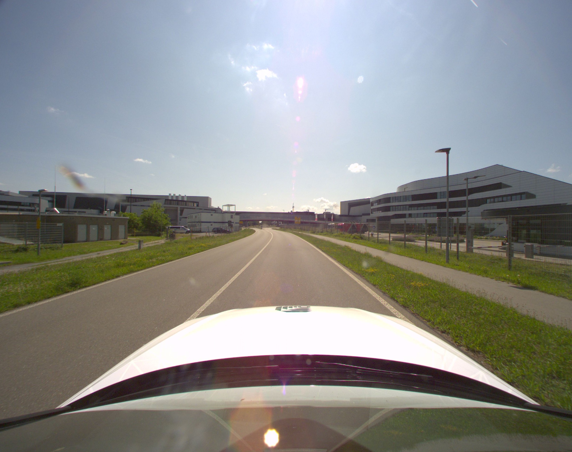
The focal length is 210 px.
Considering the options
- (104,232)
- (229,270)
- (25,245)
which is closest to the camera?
(229,270)

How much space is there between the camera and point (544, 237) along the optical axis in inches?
275

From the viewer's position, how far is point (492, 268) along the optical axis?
7.79 metres

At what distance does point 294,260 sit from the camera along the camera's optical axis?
947 cm

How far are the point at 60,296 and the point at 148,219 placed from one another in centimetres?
4707

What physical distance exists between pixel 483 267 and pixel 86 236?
37.5 meters

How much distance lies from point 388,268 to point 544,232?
4961 millimetres

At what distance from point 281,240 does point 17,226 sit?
2855 cm

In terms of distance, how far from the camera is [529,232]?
24.2ft

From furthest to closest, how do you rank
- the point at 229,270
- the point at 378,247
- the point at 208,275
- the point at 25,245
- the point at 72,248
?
the point at 72,248, the point at 25,245, the point at 378,247, the point at 229,270, the point at 208,275

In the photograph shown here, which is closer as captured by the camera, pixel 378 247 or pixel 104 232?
pixel 378 247

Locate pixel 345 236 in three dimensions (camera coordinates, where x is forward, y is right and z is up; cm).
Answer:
(2813, 728, -152)

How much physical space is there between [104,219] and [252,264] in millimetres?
31206

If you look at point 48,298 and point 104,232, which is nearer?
point 48,298

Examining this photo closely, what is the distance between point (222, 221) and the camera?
206ft

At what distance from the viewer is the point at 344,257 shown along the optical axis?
9.74 meters

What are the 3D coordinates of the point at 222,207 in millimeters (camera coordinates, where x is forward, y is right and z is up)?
(70058, -22052, 5680)

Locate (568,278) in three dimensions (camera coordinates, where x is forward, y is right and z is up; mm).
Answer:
(6520, 8477, -1613)

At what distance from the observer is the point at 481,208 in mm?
72905

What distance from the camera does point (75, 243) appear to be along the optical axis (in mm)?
25198

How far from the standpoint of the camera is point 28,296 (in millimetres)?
4686

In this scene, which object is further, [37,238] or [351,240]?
[37,238]

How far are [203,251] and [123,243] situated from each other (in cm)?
1972
